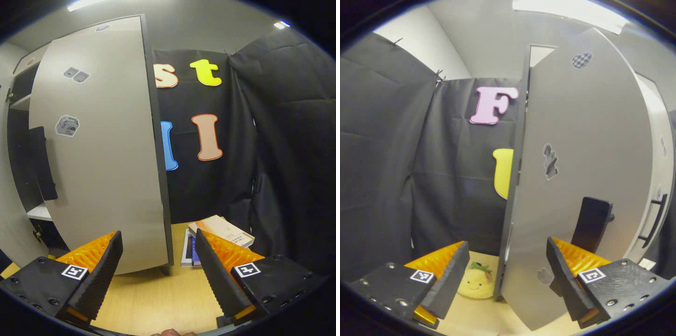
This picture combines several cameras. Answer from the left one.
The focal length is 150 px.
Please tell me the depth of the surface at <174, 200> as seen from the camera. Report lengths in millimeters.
852
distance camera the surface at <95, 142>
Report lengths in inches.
9.3
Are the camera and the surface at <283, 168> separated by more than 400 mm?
yes
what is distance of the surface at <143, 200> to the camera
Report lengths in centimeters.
28.7
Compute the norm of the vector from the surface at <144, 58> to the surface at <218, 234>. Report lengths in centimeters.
68.9
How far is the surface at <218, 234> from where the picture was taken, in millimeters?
523
